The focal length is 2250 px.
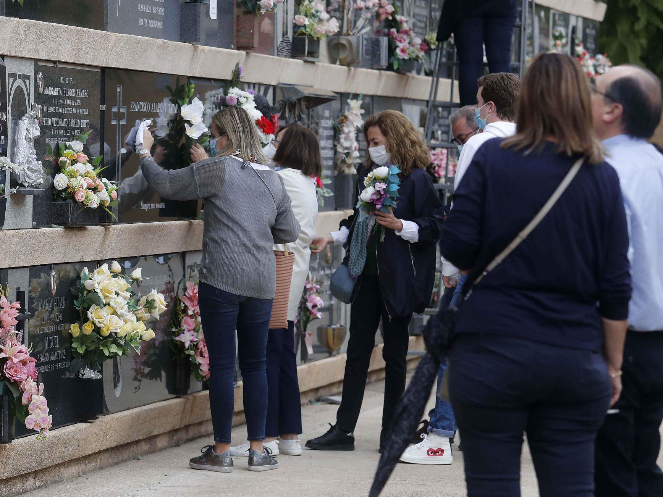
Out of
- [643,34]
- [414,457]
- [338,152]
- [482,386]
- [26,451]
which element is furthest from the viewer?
[643,34]

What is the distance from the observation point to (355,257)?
11.9m

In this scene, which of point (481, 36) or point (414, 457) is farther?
point (481, 36)

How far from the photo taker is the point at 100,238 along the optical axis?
10.7 metres

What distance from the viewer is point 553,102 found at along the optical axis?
6.00m

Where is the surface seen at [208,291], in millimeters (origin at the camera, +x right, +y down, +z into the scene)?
(-578, 200, 10552)

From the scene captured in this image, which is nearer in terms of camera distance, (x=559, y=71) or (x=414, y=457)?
(x=559, y=71)

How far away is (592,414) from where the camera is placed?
599 cm

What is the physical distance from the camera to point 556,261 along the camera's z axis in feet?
19.3

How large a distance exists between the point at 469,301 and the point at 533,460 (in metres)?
0.49

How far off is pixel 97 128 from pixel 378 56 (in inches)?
233

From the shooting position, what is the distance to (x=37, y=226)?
1001cm

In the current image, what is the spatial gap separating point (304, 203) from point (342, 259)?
456cm

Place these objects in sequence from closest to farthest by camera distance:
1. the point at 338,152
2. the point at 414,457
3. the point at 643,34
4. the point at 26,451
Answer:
the point at 26,451, the point at 414,457, the point at 338,152, the point at 643,34

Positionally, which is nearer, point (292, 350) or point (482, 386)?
point (482, 386)

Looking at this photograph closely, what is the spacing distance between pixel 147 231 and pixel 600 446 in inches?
197

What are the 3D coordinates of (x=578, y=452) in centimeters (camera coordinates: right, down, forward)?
(66, 54, 600)

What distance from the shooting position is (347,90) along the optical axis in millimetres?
15907

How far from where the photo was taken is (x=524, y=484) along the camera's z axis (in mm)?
10613

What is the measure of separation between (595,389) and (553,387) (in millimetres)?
147

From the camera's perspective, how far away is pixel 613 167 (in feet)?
20.0

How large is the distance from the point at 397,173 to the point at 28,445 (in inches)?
107

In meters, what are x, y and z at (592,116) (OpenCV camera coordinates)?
(0.75, -0.38, 6.49)
